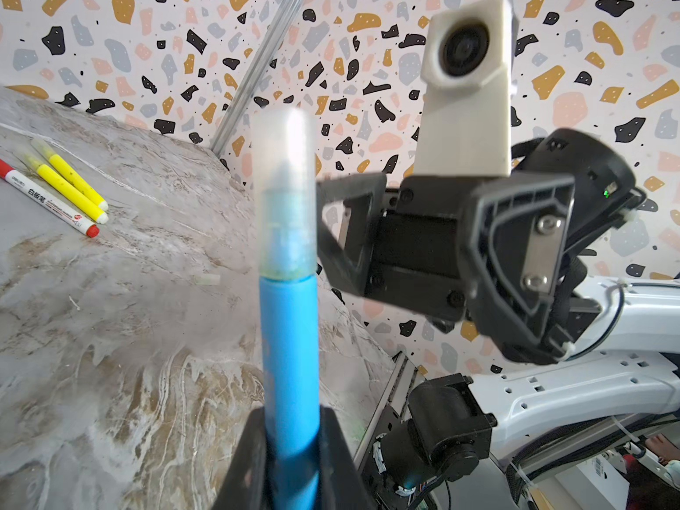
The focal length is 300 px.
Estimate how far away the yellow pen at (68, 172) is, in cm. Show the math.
True span ≈ 14.2 cm
Opposite edges: (34, 138), (106, 210)
Span in pixels = √((106 − 34)² + (210 − 138)²) = 102 px
Distance = focal length × true span / span in pixels = 300 × 14.2 / 102 = 41.8 cm
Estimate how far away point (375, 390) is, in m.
0.519
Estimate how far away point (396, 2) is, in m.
0.635
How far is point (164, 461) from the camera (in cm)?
25.0
